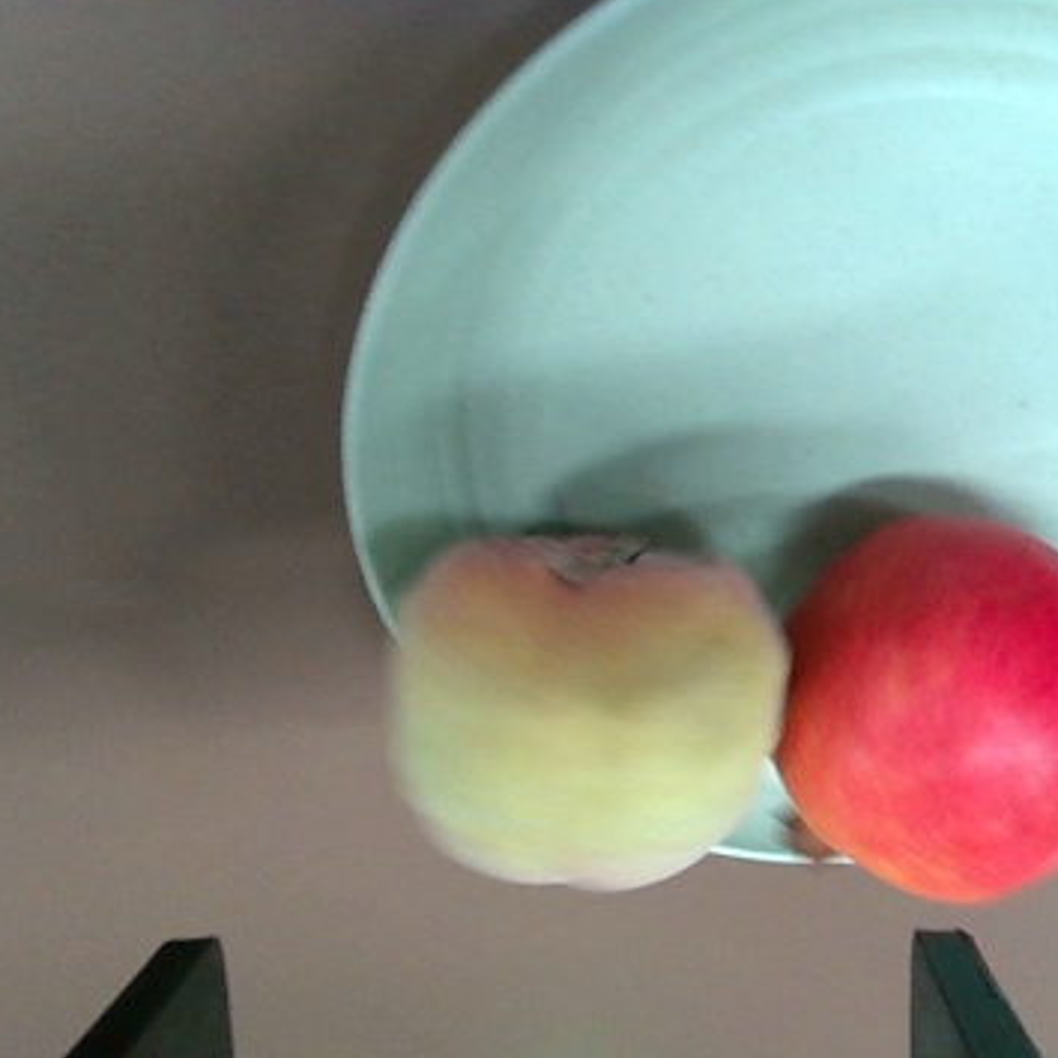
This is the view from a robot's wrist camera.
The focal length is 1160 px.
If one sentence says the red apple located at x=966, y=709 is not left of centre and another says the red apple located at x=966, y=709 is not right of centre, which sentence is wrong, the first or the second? The second
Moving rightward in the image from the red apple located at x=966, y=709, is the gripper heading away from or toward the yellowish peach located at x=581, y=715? Away from
